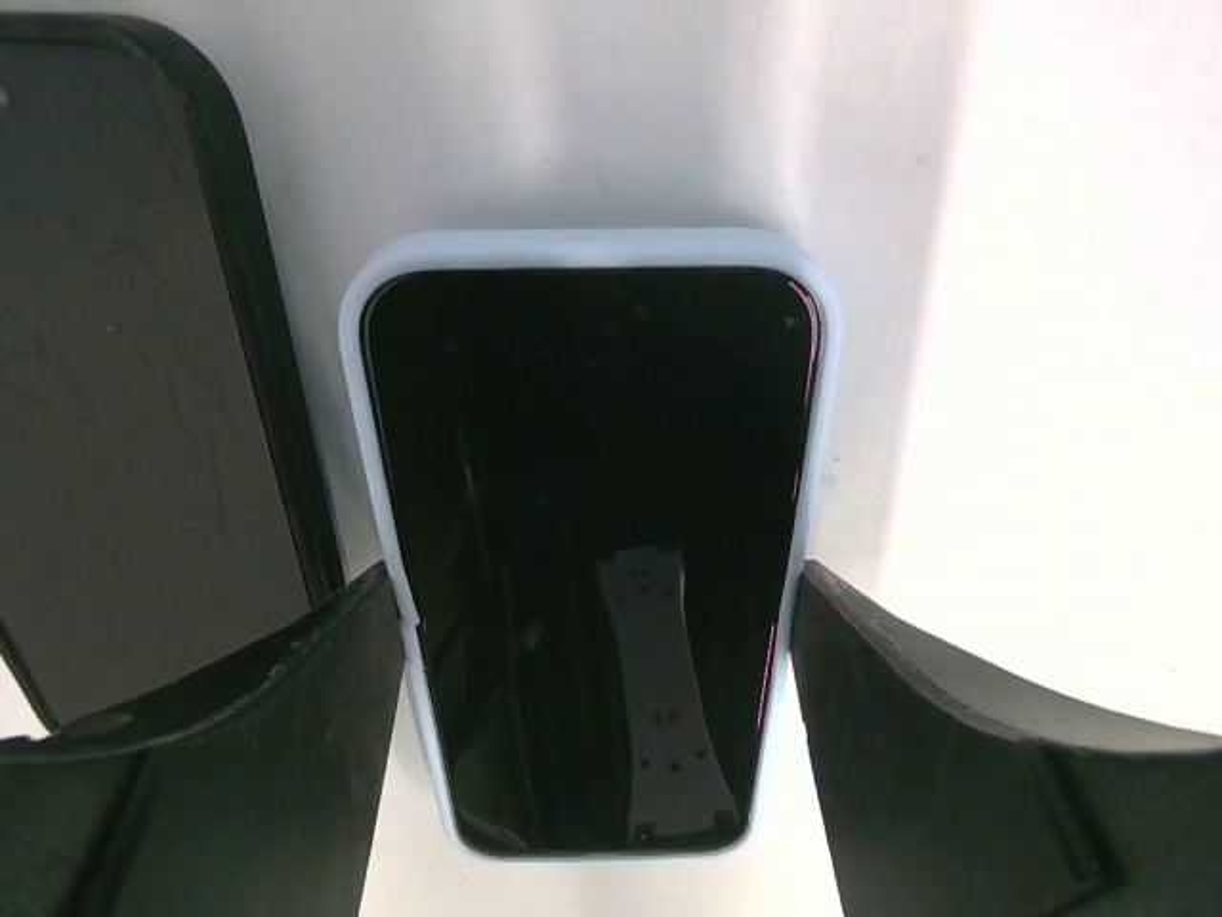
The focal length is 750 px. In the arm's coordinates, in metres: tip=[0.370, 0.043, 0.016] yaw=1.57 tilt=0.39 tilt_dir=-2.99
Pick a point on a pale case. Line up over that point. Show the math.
Pale case: at (583, 554)
Where the gripper would land: (608, 553)
Error right in the image: about -0.002 m
Error up in the image: about 0.011 m
Image right, in the arm's axes = (cos(yaw), sin(yaw)) = (cos(1.57), sin(1.57)) = (0.001, 1.000)
Image up, in the arm's axes = (-sin(yaw), cos(yaw)) = (-1.000, 0.001)
Move = error right * image right + error up * image up = -0.002 * (0.001, 1.000) + 0.011 * (-1.000, 0.001) = (-0.011, -0.002) m
Target = tip + move = (0.370, 0.043) + (-0.011, -0.002) = (0.359, 0.041) m
Length of the move = sqrt((-0.011)^2 + (-0.002)^2) = 0.011 m
Lined up before the move (within 0.02 m)? 0.011 < 0.02, so yes
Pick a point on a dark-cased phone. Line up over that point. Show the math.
Dark-cased phone: at (134, 383)
Where the gripper would land: (608, 553)
Error right in the image: about -0.079 m
Error up in the image: about 0.040 m
Image right, in the arm's axes = (cos(yaw), sin(yaw)) = (cos(1.57), sin(1.57)) = (0.001, 1.000)
Image up, in the arm's axes = (-sin(yaw), cos(yaw)) = (-1.000, 0.001)
Move = error right * image right + error up * image up = -0.079 * (0.001, 1.000) + 0.040 * (-1.000, 0.001) = (-0.040, -0.079) m
Target = tip + move = (0.370, 0.043) + (-0.040, -0.079) = (0.330, -0.036) m
Length of the move = sqrt((-0.040)^2 + (-0.079)^2) = 0.089 m
Lined up before the move (within 0.02 m)? 0.089 >= 0.02, so no
